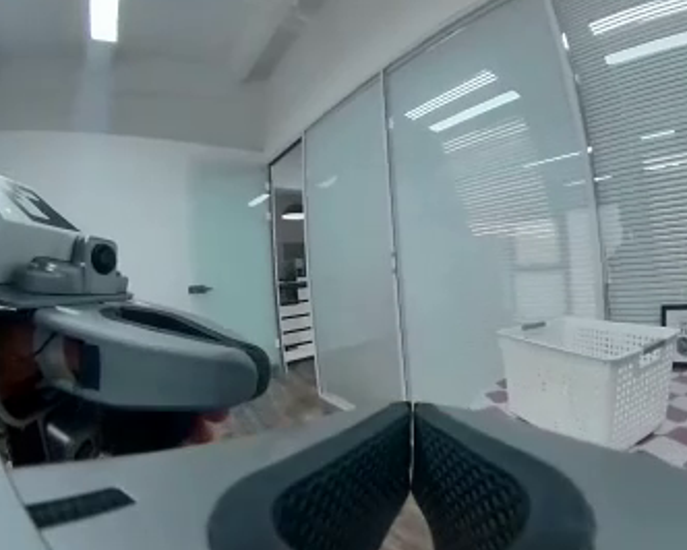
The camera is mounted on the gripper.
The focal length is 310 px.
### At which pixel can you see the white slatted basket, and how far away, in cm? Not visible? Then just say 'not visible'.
(588, 377), 42 cm

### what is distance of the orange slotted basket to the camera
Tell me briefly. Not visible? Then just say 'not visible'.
not visible

